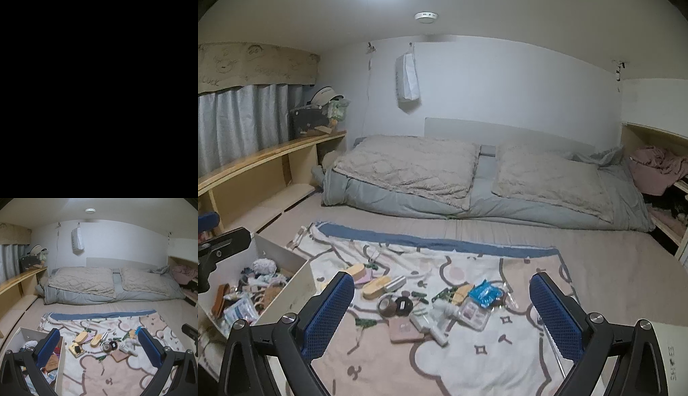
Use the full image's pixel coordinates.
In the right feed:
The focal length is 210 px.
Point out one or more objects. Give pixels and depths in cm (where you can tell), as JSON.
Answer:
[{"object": "clear case", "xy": [473, 313]}, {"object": "bear-print blanket", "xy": [475, 369], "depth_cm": 30.0}, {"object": "white lidded box", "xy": [670, 362]}, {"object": "blue packet", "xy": [485, 293], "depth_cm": 46.5}]

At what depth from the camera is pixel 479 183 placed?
1006 mm

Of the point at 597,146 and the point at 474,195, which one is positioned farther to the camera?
the point at 597,146

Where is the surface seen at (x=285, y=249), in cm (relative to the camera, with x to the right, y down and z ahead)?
(-41.9, 12.7, 42.6)

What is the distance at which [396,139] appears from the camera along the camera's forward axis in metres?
1.144

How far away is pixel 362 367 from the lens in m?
0.280

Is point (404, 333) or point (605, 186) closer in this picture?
point (404, 333)

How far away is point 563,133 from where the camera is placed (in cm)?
113.7

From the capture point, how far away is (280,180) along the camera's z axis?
984 mm

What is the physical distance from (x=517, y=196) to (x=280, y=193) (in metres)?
1.287

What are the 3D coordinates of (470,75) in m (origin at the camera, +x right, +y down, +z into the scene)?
(0.160, -0.734, 1.081)

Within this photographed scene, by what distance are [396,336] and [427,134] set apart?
44.05 inches

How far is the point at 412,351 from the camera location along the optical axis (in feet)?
1.104

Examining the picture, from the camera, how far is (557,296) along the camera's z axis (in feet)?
0.250

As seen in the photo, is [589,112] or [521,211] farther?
[589,112]

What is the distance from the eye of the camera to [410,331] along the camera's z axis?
0.376 m

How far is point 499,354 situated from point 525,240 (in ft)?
1.655

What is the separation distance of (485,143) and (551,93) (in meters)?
0.561
